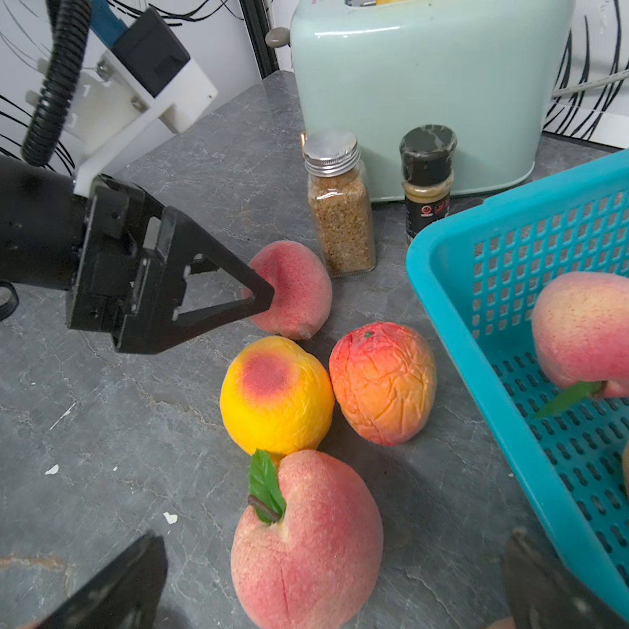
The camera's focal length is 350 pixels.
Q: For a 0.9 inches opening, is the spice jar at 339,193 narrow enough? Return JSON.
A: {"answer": false}
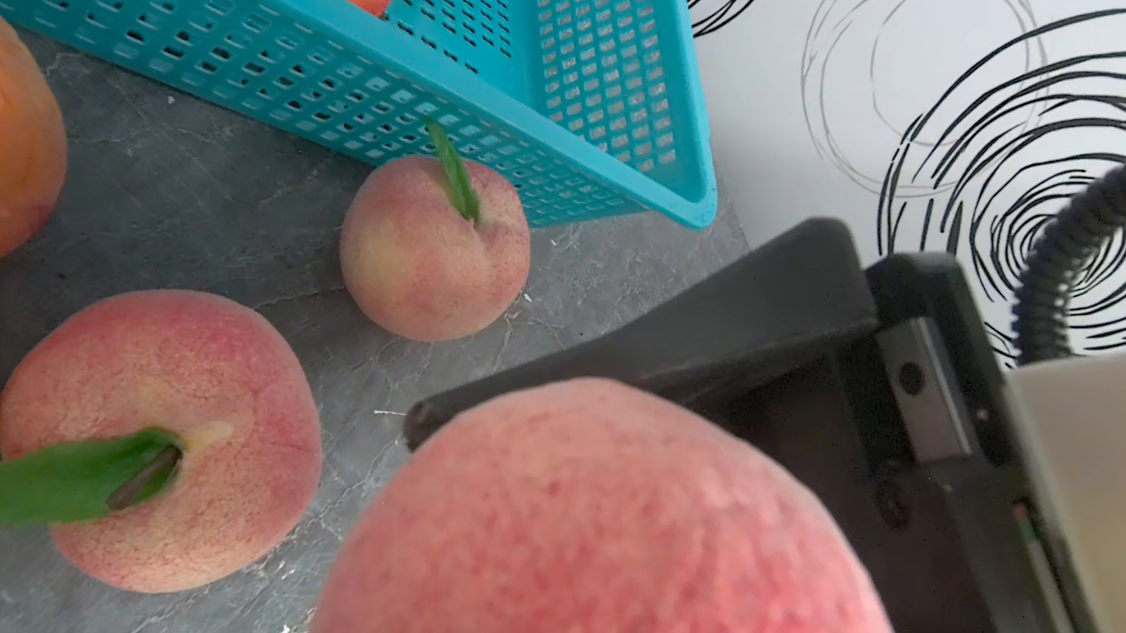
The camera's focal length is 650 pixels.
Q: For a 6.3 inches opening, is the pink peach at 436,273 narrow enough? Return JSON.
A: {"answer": true}
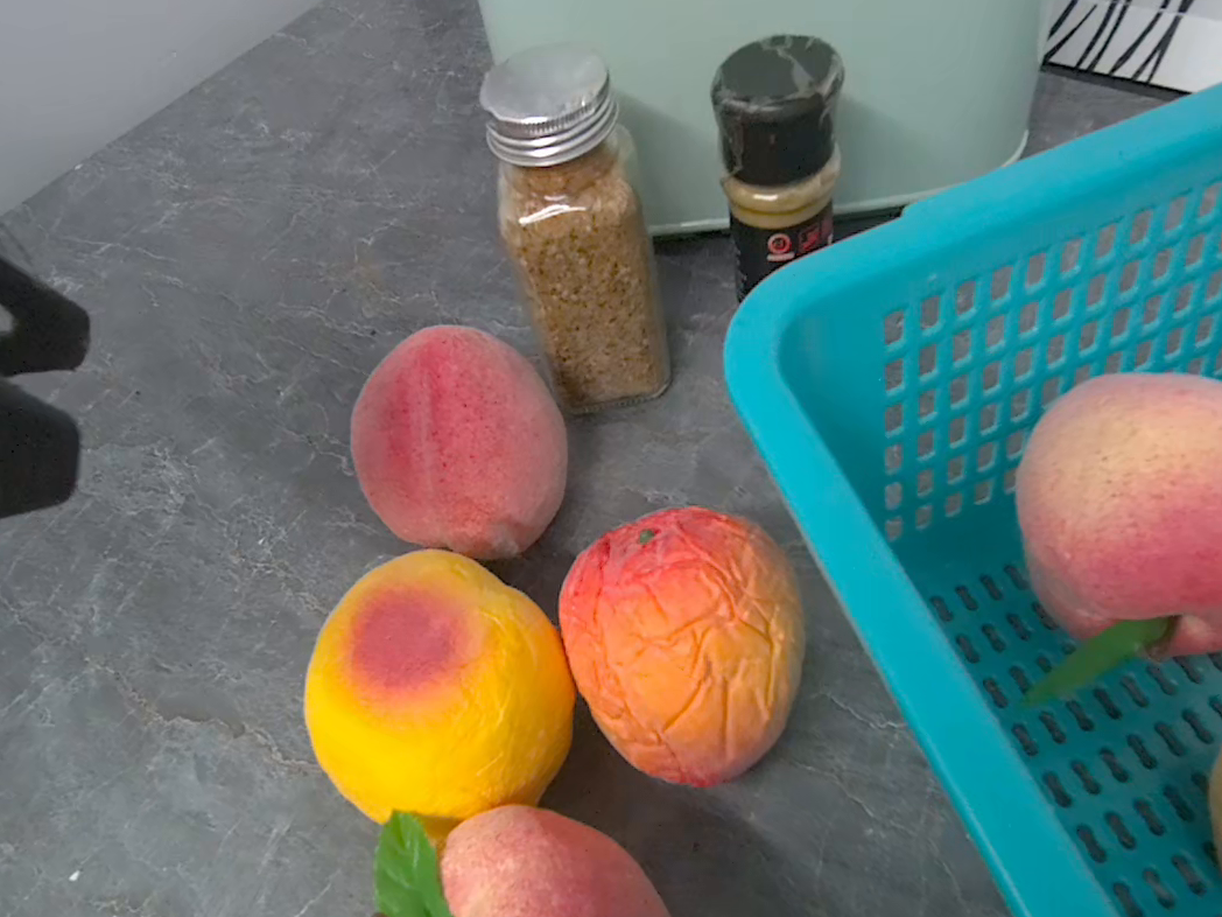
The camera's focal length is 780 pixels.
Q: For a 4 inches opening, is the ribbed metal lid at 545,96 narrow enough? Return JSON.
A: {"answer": true}
